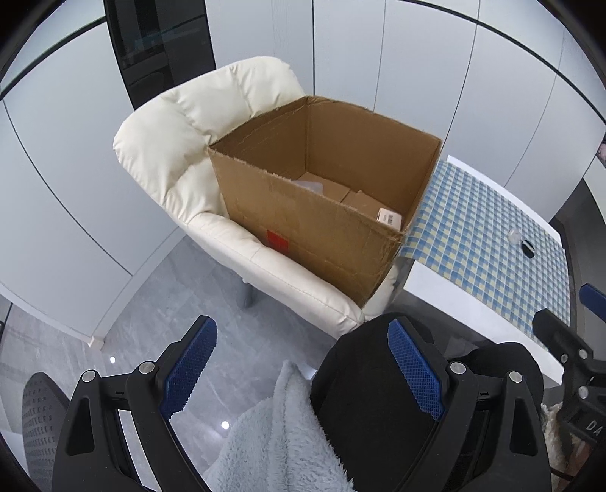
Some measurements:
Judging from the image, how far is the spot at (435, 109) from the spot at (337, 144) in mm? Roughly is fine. 982 millimeters.
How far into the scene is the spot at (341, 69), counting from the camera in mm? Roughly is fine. 1058 millimeters.
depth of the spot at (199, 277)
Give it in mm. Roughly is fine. 916 millimeters.
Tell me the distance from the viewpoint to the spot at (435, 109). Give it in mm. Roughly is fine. 940 millimeters.
